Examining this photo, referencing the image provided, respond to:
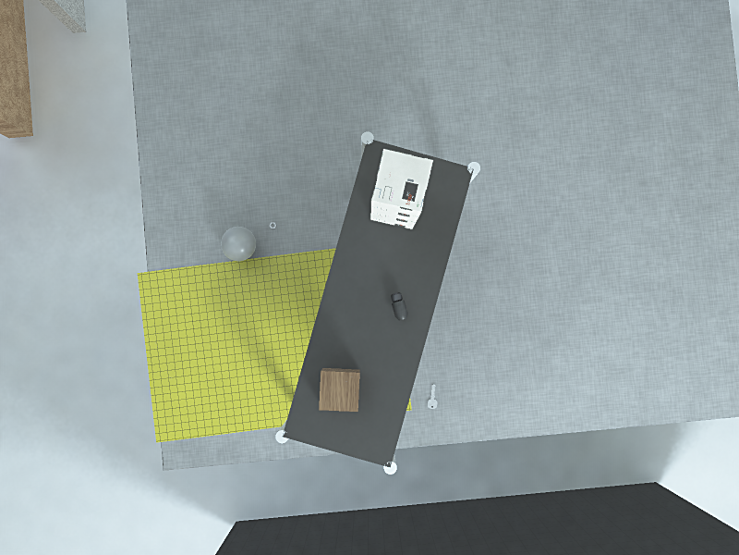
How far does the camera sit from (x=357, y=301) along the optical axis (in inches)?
47.50

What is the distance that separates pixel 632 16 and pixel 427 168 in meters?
0.861

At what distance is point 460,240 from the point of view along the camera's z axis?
1573 mm

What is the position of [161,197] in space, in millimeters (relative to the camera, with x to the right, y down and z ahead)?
(-435, -167, 1576)

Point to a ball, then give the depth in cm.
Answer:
(238, 243), 150.1 cm

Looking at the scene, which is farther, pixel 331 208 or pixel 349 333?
pixel 331 208

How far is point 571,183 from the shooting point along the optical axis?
1.578 m

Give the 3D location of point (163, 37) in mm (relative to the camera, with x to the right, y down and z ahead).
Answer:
(-433, -505, 1590)

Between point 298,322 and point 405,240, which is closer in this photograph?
point 405,240

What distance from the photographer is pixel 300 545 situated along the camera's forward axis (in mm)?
2001

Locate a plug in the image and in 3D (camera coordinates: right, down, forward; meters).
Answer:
(399, 306), at (0.047, 0.046, 1.185)

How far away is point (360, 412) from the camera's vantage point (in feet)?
3.933

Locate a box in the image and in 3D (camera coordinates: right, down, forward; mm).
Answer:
[400,189], at (41, -117, 1004)

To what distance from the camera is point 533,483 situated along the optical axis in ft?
7.580

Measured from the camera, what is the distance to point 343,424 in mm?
1198

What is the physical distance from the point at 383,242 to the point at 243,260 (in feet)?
1.407

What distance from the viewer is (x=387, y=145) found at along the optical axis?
1.218 metres

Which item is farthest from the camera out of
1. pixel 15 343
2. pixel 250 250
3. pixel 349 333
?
pixel 15 343

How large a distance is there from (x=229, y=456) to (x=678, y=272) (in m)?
1.005

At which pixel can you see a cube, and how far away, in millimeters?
[339,389], 1142 millimeters

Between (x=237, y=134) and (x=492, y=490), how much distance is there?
136.4 cm
